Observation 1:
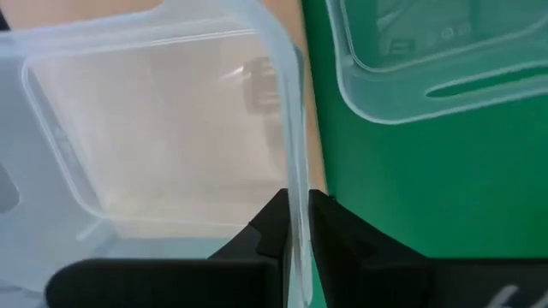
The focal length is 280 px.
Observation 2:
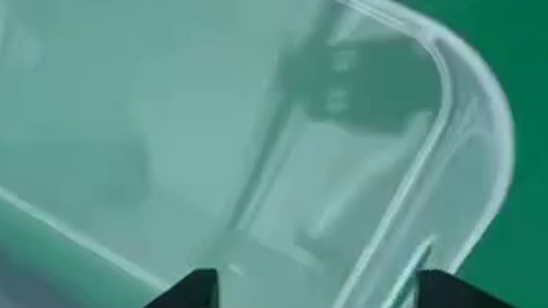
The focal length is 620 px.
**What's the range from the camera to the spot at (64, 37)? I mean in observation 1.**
approx. 191 mm

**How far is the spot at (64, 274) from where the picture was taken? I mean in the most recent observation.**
approx. 227 mm

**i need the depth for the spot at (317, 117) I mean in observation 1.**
approx. 218 mm

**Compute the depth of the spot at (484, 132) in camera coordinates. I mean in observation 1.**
approx. 198 mm

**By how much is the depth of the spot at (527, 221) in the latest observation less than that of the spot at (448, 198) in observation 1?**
55 mm

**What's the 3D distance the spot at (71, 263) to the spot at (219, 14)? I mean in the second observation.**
approx. 108 mm

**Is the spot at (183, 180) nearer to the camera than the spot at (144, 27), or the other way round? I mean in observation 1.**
the spot at (144, 27)

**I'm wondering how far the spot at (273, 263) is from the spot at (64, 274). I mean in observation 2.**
approx. 84 mm

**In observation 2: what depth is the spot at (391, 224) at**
approx. 180 mm

